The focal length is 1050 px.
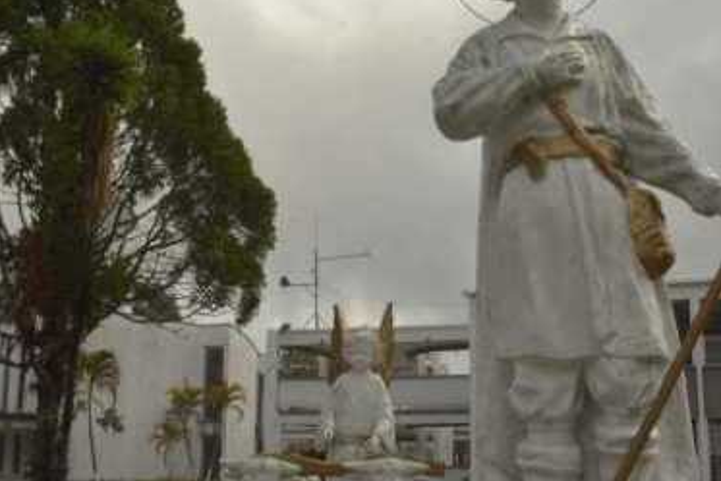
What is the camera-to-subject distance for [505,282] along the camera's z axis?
163 inches

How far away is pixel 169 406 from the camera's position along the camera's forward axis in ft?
154

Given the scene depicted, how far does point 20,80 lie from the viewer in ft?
64.4

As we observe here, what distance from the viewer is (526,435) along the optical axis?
158 inches

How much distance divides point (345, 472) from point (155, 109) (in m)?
16.9

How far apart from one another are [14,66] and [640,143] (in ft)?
56.5

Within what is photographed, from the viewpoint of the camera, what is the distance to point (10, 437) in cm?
4963

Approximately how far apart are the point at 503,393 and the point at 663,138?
1257 millimetres

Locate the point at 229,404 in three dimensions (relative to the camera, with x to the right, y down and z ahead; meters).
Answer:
(-5.85, 7.31, 46.47)

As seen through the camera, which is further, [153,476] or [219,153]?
[153,476]

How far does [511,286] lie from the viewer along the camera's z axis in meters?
4.11

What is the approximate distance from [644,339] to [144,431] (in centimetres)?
4545

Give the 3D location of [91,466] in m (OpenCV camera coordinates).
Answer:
(-12.06, 10.15, 46.64)

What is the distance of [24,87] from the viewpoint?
19.5m

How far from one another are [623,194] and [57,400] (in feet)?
57.9

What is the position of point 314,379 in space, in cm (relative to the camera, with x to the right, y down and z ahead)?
(-134, 401, 3018)

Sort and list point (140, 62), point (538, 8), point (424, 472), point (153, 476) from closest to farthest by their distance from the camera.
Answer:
point (424, 472)
point (538, 8)
point (140, 62)
point (153, 476)

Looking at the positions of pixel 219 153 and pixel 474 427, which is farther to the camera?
pixel 219 153

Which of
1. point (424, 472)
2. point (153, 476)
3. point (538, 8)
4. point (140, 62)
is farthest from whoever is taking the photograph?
point (153, 476)

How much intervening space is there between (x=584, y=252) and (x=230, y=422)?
4510 centimetres

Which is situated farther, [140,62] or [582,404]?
[140,62]

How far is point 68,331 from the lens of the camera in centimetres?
2001

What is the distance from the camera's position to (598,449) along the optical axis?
3.93 m
